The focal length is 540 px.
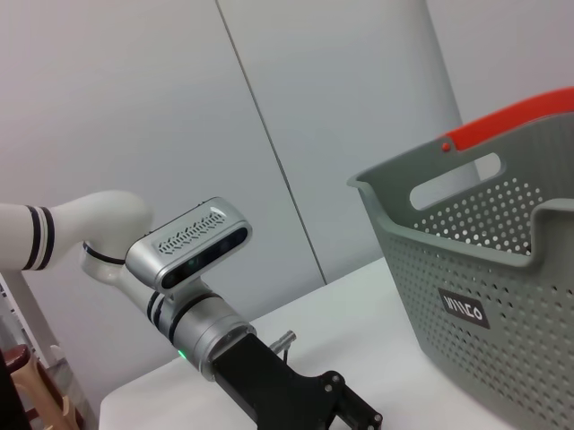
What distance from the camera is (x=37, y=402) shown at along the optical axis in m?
2.040

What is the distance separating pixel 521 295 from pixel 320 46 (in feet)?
1.988

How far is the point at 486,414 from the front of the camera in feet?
1.448

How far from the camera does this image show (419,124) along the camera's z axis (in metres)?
0.894

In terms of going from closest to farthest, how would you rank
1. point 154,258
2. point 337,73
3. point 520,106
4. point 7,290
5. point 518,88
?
point 154,258, point 520,106, point 518,88, point 337,73, point 7,290

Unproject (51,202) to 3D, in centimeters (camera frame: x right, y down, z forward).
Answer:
(-33.8, -1.9, 76.8)

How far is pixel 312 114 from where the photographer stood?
84.7 cm

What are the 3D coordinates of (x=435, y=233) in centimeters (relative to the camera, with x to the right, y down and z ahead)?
(15.5, 1.8, 59.0)

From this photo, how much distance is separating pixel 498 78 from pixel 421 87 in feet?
0.478

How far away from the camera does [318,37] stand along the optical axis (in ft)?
2.736

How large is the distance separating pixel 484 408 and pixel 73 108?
633 mm

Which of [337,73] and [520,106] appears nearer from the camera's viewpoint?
[520,106]

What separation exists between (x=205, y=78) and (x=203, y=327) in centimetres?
44.1

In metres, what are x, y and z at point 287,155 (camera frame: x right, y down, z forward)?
(-0.008, -0.096, 0.845)

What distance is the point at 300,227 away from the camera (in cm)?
86.5

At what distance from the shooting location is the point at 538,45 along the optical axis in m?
0.675

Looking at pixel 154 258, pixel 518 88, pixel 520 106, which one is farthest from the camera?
pixel 518 88

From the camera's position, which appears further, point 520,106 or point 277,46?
point 277,46

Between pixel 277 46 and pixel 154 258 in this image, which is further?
pixel 277 46

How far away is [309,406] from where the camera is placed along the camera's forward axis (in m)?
0.431

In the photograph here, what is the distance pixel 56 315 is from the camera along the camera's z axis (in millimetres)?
786

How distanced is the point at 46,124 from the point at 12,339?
227.5 cm

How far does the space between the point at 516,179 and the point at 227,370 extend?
375mm
